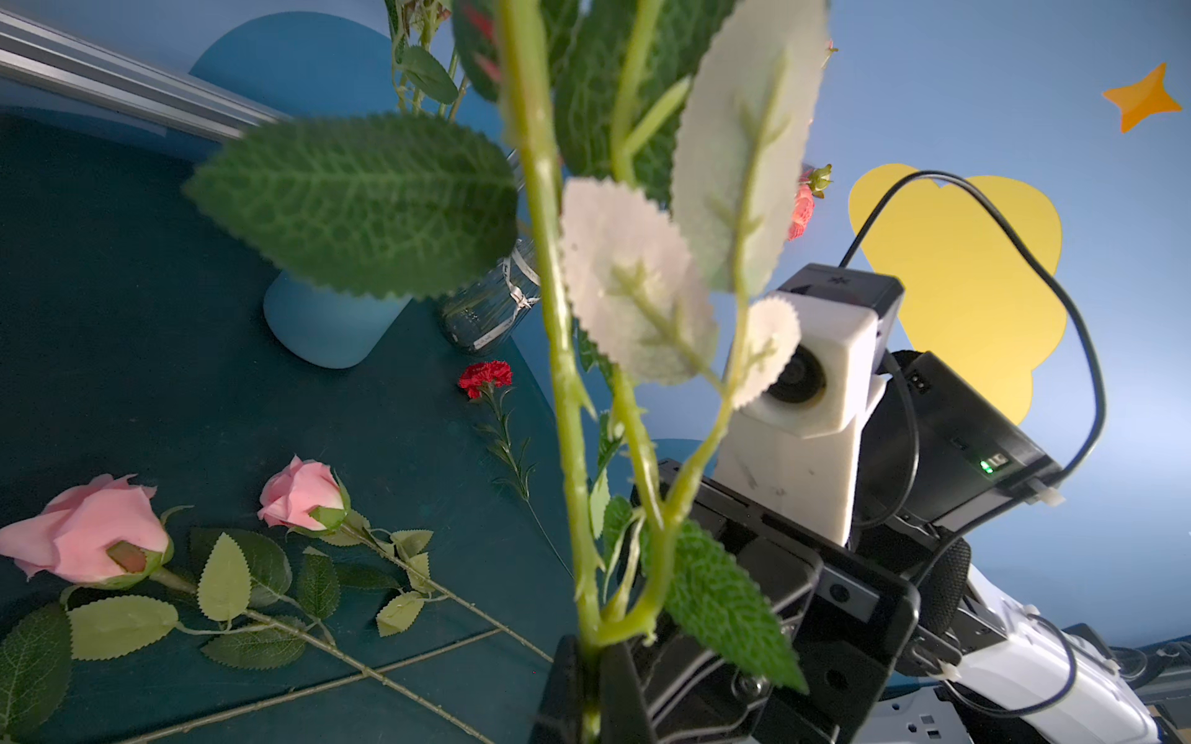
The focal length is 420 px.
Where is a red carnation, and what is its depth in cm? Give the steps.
Position in the image: (494, 373)
Edge pixels: (460, 387), (509, 367)
Size in pixels = sqrt((509 - 460)**2 + (387 - 367)**2) = 53 px
True size ~ 6.7 cm
Depth = focal length * true size / size in pixels = 420 * 6.7 / 53 = 53.1 cm
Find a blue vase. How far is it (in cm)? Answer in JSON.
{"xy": [329, 327], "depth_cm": 36.8}
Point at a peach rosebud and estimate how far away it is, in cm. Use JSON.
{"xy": [303, 500], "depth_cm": 30.1}
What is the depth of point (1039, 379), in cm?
51.5
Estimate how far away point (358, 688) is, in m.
0.314
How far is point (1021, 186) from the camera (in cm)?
48.1
